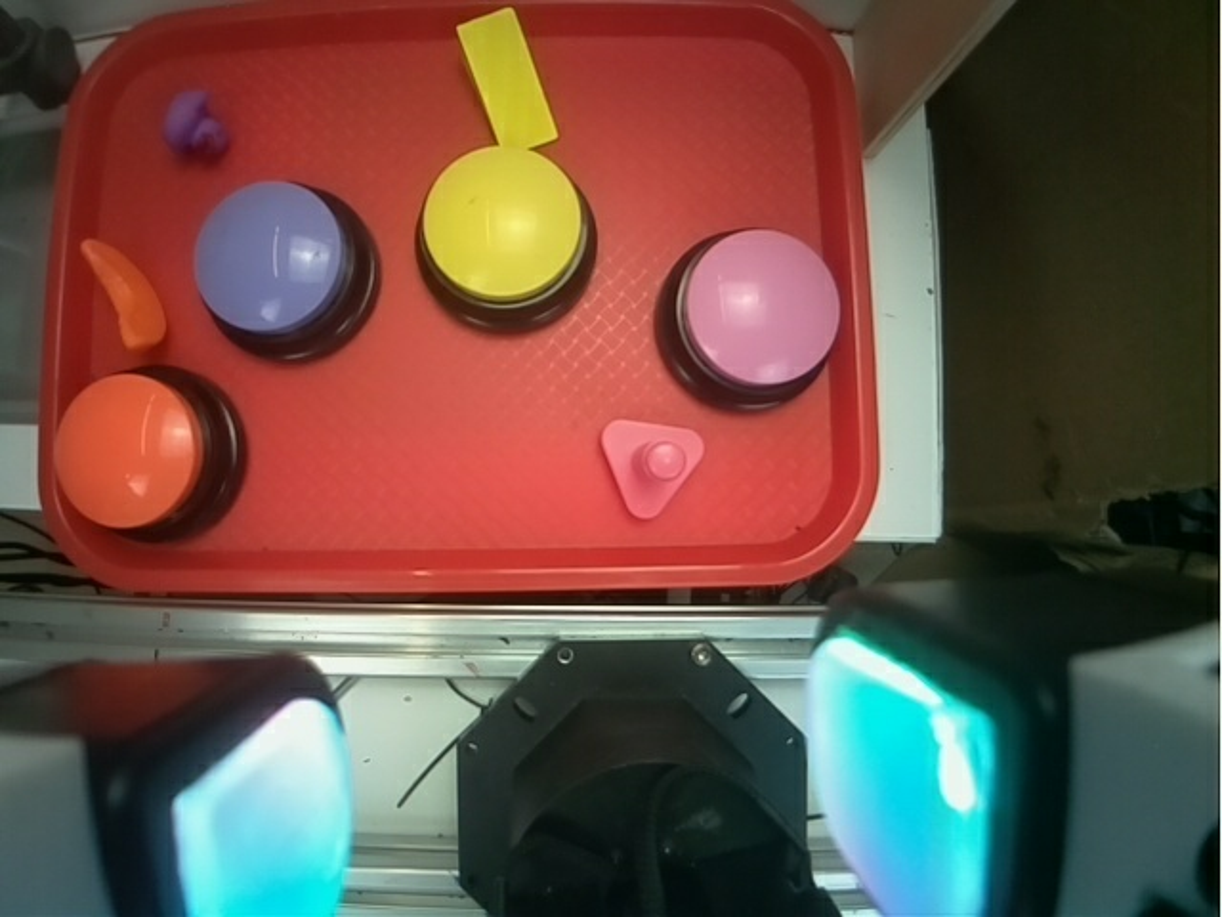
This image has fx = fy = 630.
Estimate the purple button at (281, 262)'s real width, not how big it looks in the image. Roughly is fine. Answer in a sentence.

I'd estimate 3 inches.

Let me know the depth of the purple button at (281, 262). Roughly is fine. Answer in a sentence.

It's about 10 inches away.

